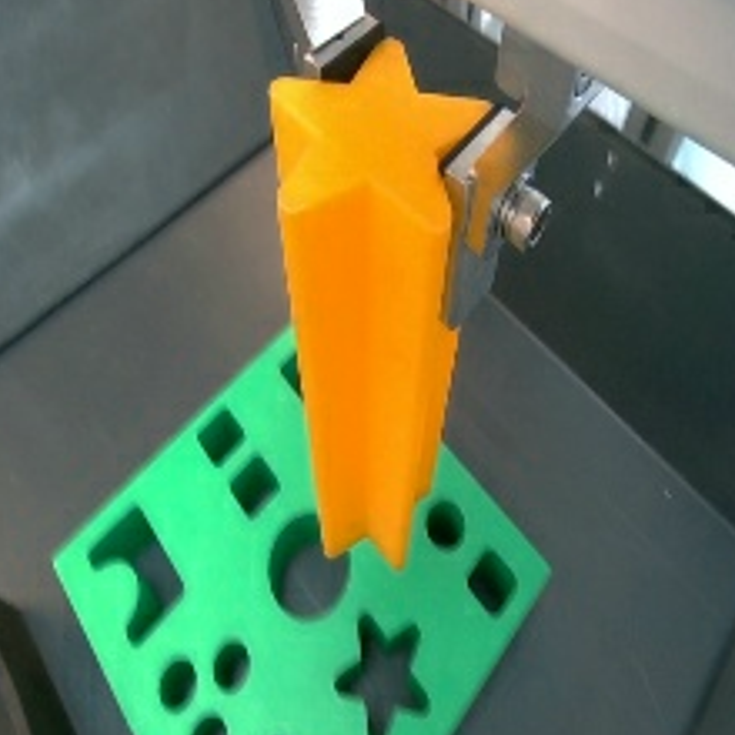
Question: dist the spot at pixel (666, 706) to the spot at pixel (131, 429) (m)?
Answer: It comes to 0.421 m.

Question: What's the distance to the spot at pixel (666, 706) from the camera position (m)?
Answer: It's 0.347 m away.

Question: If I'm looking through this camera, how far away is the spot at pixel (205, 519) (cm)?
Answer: About 34.7 cm.

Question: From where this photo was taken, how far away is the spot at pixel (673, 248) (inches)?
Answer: 13.3 in from the camera.

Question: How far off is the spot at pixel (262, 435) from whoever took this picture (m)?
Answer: 0.371 m, roughly.

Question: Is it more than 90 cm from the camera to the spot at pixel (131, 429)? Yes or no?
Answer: No.

